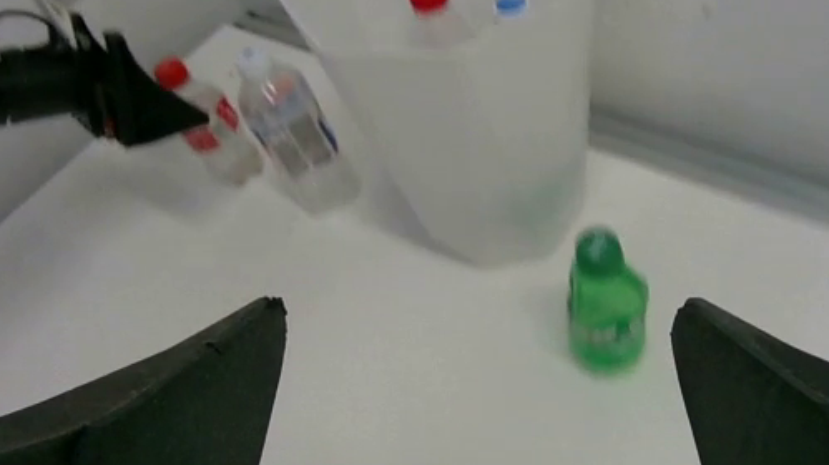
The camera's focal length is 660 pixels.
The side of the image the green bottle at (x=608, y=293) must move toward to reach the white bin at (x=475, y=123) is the left.
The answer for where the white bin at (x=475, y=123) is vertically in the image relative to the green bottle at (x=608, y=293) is up.
